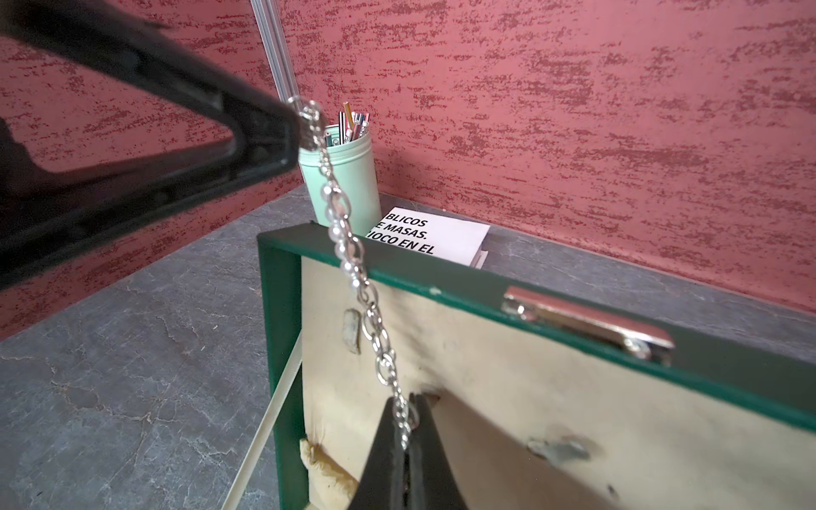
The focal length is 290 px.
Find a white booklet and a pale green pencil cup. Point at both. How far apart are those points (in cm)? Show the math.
White booklet: at (446, 238), depth: about 38.0 cm
Pale green pencil cup: at (352, 156), depth: about 37.7 cm
Gap in the image plane: about 15.9 cm
Depth gap = 38.0 - 37.7 = 0.3 cm
Total distance = sqrt(gap in the image plane^2 + depth gap^2) = sqrt(15.9^2 + 0.3^2) = 15.9 cm
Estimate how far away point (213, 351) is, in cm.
33.2
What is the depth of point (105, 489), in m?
0.236
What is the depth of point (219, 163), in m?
0.067
